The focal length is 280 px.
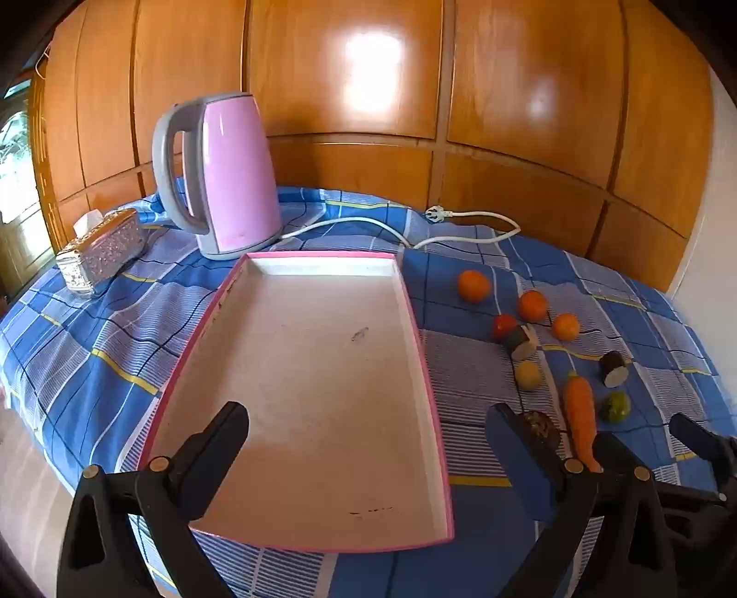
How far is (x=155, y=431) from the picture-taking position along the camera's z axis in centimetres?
14.2

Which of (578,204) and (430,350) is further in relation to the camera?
(578,204)

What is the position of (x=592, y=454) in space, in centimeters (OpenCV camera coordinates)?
(18.0, 10.7, 15.2)

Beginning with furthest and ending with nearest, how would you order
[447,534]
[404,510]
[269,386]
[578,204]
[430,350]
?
[578,204], [430,350], [269,386], [404,510], [447,534]

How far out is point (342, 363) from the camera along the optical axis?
0.778ft

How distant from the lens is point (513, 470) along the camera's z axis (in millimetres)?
76

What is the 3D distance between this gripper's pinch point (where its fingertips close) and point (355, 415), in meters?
0.08

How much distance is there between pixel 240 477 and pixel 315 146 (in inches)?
21.13

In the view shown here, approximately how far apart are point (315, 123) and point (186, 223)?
1.026 ft

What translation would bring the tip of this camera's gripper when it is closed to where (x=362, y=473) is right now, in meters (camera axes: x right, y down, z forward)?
(-0.002, 0.064, 0.034)

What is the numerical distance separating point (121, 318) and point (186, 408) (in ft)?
0.68

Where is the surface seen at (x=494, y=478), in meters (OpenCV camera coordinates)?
(0.090, 0.111, 0.161)

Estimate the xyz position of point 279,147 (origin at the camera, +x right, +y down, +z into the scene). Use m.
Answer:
(-0.172, -0.346, 0.471)

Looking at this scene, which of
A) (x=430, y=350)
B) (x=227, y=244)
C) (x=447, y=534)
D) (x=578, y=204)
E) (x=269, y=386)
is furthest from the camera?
(x=578, y=204)

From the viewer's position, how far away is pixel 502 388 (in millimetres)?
226

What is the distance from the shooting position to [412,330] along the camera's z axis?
236mm

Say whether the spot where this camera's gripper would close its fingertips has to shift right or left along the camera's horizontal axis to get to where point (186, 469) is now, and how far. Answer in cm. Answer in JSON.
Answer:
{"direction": "left", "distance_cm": 5.0}

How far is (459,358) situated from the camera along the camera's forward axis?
255 mm

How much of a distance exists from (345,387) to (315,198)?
41.4 centimetres

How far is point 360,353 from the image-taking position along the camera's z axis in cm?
24.7

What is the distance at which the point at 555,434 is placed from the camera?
0.17 metres

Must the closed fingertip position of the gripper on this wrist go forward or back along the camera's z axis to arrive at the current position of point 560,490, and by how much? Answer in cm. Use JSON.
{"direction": "back", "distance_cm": 7.7}

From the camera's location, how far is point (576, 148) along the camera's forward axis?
35.7 centimetres

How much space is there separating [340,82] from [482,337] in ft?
1.60

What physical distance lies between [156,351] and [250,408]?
130 millimetres

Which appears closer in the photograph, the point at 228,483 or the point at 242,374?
the point at 228,483

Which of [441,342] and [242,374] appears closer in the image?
[242,374]
